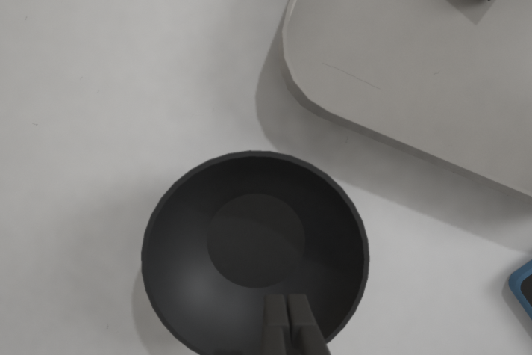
- hand-cam up/down offset from the gripper axis to pixel (258,70): 4 inches up
- remaining stroke from the fingertips to the bowl seen at (252,250): 3 inches
- approach-axis distance from the gripper tips to pixel (130,299): 3 inches
- lateral correction for the bowl seen at (252,250): Left
- left or right from the jaws to pixel (4,198): Left
- wrist-cam vertical offset from the gripper's centerline to pixel (4,198): 1 inch up
- pixel (258,70) along-axis distance ahead of gripper: 3 inches
